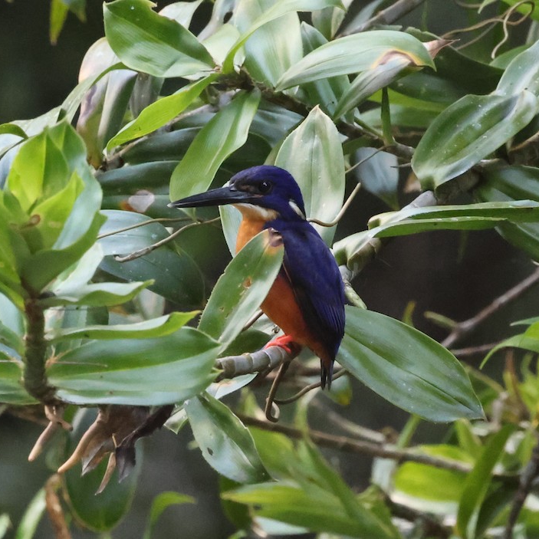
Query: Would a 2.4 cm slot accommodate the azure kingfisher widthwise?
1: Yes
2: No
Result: 2
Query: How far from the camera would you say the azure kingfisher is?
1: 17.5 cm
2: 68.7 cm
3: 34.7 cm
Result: 2
